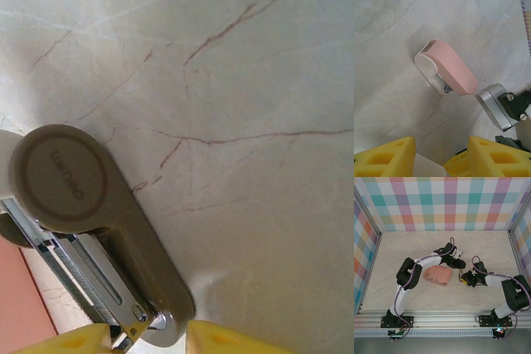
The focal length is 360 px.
Compared with the jaws, the stapler at x=99, y=220 is off to the left.
Relative to the end effector, the rail at x=86, y=275 falls on the left.
Viewed through the wrist-mounted camera, the rail at x=86, y=275 is displaced vertically from the gripper's boresight by 2 cm up.
